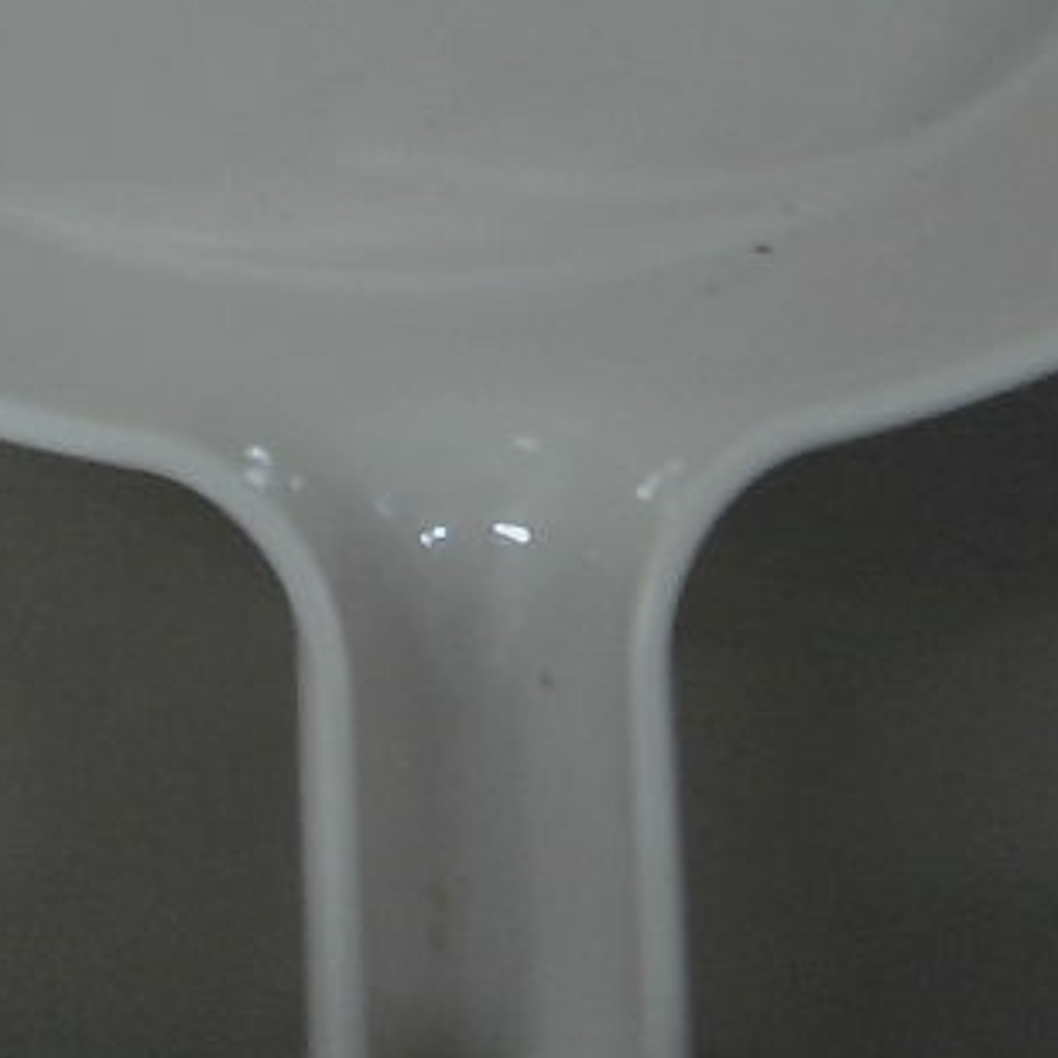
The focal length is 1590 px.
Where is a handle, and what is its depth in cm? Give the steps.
Location: (487, 748)
Edges: (306, 817), (672, 807)
Size in pixels = √((672 - 306)² + (817 - 807)²) = 366 px
Actual size ≈ 3.8 cm
Distance = focal length · actual size / size in pixels = 1590 · 3.8 / 366 = 16.5 cm
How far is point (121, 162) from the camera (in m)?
0.184
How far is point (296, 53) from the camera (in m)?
0.186
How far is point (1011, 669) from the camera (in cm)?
20.8
